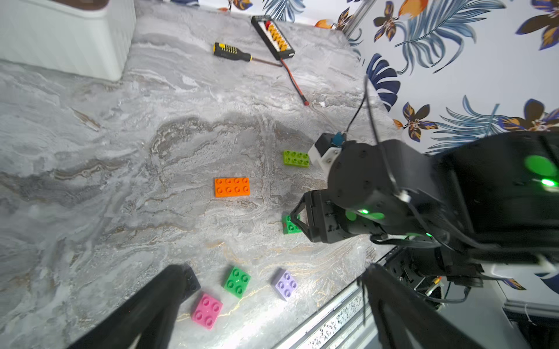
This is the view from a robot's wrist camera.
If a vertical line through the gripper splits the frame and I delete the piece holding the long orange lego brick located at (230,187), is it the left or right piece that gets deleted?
Left.
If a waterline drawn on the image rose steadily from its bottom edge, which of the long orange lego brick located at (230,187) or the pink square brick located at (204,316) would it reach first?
The pink square brick.
